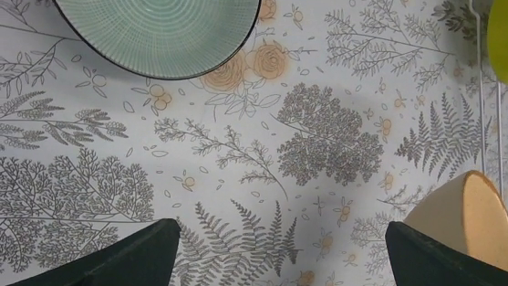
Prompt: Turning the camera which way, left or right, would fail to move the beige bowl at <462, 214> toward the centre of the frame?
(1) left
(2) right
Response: 1

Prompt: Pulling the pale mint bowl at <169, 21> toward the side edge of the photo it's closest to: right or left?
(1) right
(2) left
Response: 2

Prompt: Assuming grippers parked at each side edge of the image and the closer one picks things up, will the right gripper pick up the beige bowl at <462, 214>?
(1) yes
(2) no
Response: 1

